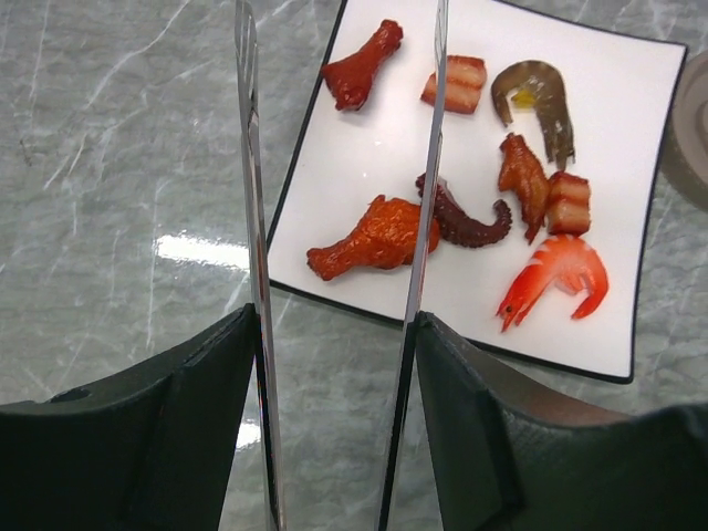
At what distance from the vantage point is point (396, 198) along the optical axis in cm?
23.3

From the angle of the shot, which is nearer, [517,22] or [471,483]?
[471,483]

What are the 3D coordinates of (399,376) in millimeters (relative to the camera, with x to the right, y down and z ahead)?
(27, 62, 250)

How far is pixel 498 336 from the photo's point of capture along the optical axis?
0.242 m

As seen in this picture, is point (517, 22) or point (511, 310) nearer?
point (511, 310)

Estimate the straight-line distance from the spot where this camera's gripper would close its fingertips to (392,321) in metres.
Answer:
0.097

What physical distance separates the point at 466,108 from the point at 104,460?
25.8 centimetres

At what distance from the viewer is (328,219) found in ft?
0.808

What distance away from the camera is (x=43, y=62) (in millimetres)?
267

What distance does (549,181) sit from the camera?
0.833ft

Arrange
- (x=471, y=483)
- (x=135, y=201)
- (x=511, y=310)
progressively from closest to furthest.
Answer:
(x=471, y=483), (x=511, y=310), (x=135, y=201)

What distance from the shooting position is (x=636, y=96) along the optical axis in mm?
267

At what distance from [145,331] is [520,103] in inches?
10.34

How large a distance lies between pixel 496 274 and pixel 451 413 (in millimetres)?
170

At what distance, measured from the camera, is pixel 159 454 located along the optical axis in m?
0.077

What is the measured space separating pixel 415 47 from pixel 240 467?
0.269 m

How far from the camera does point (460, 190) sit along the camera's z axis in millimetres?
259

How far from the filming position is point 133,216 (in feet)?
0.842

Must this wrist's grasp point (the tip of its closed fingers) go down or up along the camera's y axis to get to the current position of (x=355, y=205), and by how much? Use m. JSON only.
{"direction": "up", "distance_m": 0.054}

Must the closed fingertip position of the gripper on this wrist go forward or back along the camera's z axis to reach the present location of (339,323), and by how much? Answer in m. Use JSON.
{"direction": "forward", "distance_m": 0.106}

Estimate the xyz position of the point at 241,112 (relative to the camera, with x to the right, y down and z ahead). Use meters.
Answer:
(-0.069, -0.097, 0.268)

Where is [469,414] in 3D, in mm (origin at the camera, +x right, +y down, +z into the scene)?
(22, 28, 82)

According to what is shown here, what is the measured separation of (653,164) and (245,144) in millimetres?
250

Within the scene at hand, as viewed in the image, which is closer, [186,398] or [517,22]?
[186,398]

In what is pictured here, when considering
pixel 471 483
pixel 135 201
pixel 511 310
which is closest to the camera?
pixel 471 483

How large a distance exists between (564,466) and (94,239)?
0.893 feet

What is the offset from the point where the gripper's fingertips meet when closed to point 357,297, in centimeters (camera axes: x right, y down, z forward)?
(0.9, -0.2, 9.1)
